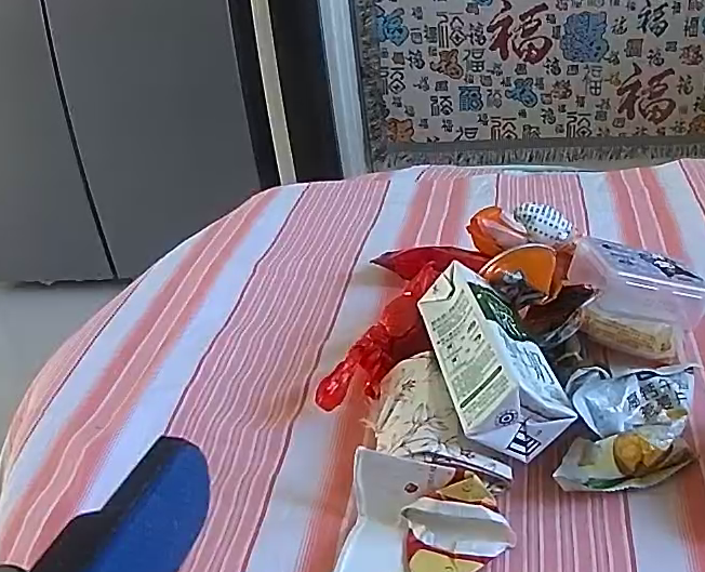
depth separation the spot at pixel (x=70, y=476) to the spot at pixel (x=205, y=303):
15.0 cm
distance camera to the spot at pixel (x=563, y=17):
106.2 cm
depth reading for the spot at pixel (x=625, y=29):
105.1 cm
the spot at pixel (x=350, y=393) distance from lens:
40.3 cm
